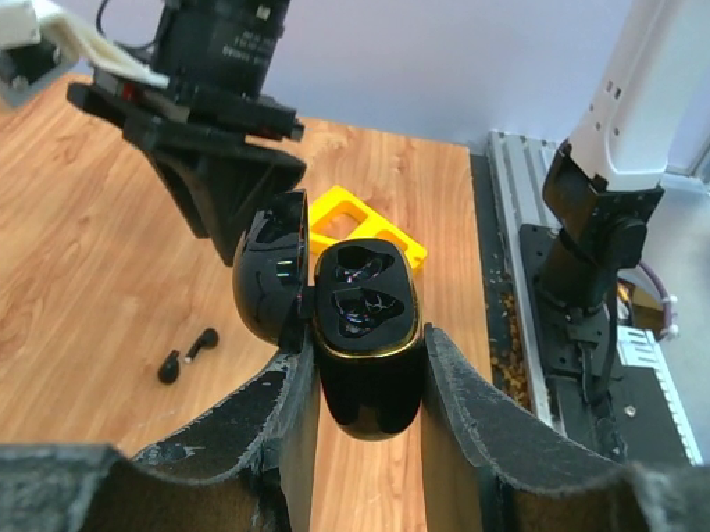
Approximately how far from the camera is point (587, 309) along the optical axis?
0.539 meters

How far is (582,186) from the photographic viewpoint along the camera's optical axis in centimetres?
46.9

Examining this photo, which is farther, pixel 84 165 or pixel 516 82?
pixel 516 82

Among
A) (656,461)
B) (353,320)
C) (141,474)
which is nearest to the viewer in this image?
(141,474)

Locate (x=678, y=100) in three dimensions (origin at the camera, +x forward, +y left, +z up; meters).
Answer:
(0.410, -0.227, 0.116)

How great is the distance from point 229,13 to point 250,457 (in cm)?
25.8

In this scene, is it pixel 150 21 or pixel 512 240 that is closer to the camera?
pixel 512 240

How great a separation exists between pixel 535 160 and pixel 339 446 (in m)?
0.498

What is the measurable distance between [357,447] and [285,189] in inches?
7.37

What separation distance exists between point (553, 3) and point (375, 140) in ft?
0.857

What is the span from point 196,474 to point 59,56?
0.776ft

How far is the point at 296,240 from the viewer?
0.128 m

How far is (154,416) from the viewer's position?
412 millimetres

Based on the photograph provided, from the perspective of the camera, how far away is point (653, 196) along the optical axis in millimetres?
458

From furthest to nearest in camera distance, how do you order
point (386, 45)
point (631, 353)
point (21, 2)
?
1. point (386, 45)
2. point (631, 353)
3. point (21, 2)

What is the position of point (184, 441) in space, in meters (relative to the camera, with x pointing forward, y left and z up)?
(0.081, 0.023, -0.023)

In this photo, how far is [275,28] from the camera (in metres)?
0.302

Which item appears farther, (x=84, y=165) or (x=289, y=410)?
(x=84, y=165)

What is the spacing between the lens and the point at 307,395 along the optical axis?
0.109 metres

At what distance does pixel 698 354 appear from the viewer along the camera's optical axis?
53.6 cm

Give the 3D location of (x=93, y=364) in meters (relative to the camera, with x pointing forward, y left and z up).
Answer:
(0.436, 0.186, -0.071)

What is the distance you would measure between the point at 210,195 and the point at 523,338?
1.045ft

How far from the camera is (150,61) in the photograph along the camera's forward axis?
0.295 meters
